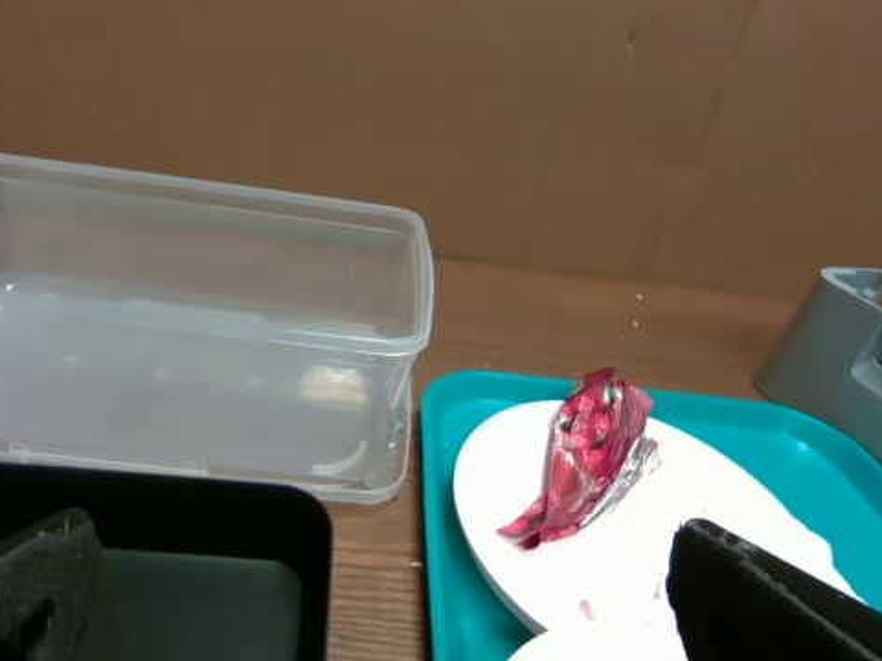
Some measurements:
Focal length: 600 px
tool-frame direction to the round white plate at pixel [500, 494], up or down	down
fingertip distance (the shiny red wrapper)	10 inches
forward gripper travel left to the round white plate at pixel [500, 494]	7 inches
